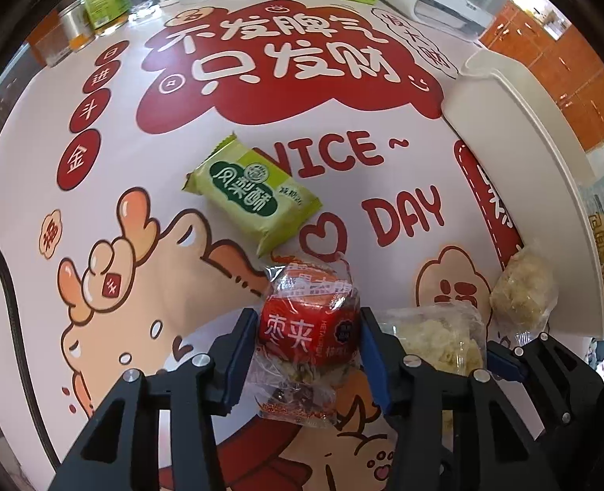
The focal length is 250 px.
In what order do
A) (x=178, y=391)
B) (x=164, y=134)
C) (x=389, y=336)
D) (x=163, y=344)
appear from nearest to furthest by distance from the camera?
1. (x=178, y=391)
2. (x=389, y=336)
3. (x=163, y=344)
4. (x=164, y=134)

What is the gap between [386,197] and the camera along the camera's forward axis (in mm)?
153

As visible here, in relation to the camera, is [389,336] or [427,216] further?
[427,216]

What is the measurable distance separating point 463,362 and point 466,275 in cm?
7.4

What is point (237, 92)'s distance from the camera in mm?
160

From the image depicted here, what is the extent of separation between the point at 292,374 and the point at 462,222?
16.3 centimetres

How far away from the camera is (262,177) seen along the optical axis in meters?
0.125

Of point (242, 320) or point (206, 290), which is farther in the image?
point (206, 290)

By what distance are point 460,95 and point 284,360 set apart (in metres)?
0.243

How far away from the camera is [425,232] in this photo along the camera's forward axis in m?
0.152

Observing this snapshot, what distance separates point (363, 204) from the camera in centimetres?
15.0

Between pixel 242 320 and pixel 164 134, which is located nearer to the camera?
pixel 242 320

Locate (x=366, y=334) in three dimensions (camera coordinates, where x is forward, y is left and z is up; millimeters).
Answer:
(93, -27, -36)

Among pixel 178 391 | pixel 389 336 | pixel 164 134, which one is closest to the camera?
pixel 178 391

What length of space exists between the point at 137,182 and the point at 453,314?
8.28 inches

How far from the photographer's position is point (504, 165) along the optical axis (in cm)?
15.1

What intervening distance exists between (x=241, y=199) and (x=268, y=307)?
0.180 ft

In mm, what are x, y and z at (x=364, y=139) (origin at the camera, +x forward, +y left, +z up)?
(164, -46, 78)

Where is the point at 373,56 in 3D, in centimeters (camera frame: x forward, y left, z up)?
(20.2, -7.8, 21.0)

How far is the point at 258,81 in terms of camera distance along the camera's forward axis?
0.166 m

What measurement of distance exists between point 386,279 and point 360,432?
9.8cm

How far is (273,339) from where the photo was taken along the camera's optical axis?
3.91 inches

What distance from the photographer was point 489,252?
0.521 ft
